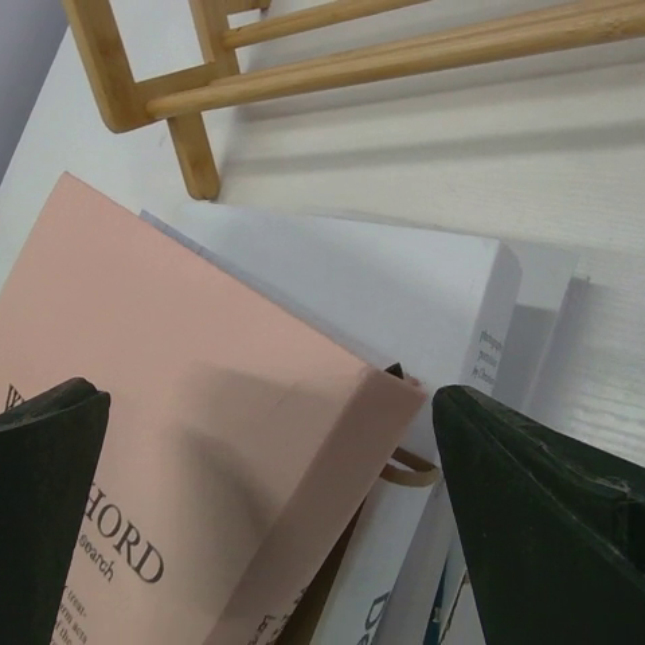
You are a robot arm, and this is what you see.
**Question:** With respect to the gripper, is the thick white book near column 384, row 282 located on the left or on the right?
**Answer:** right

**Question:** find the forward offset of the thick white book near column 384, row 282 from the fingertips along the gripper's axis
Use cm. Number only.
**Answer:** 8.3

